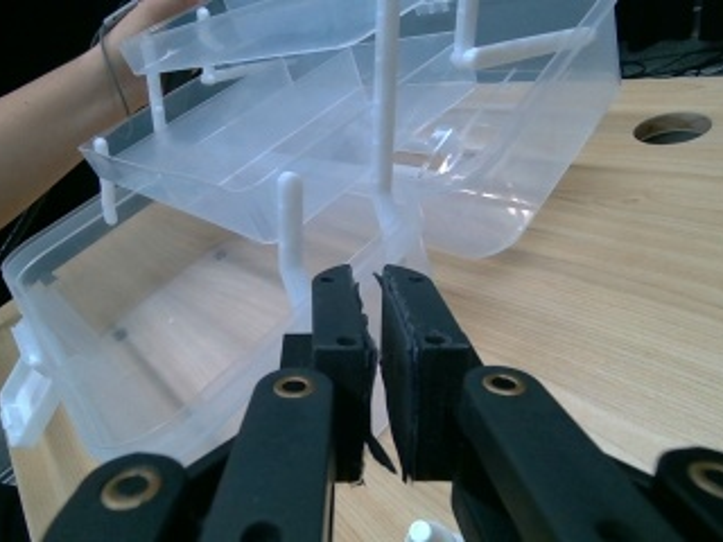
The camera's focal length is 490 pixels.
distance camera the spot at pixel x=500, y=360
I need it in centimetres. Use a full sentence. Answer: From where the picture was taken, the spot at pixel x=500, y=360 is about 27.9 centimeters away.
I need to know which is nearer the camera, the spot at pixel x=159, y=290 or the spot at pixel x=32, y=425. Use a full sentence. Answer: Depth-wise, of the spot at pixel x=159, y=290 and the spot at pixel x=32, y=425, the nearer is the spot at pixel x=32, y=425.
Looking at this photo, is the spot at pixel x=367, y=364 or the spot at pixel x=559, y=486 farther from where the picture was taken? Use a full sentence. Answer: Seen from the camera, of the spot at pixel x=367, y=364 and the spot at pixel x=559, y=486 the further one is the spot at pixel x=367, y=364.
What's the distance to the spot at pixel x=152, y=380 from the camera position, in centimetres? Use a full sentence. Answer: From the lens, the spot at pixel x=152, y=380 is about 36.2 centimeters away.
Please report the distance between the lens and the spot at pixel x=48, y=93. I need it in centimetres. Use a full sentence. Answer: The scene depth at the spot at pixel x=48, y=93 is 40.4 centimeters.
